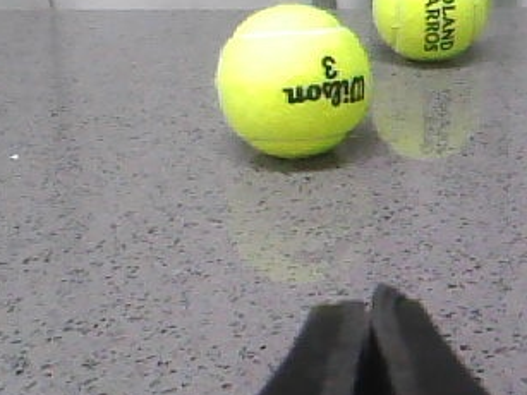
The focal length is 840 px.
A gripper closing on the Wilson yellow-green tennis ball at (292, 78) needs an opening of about 6.6 cm.
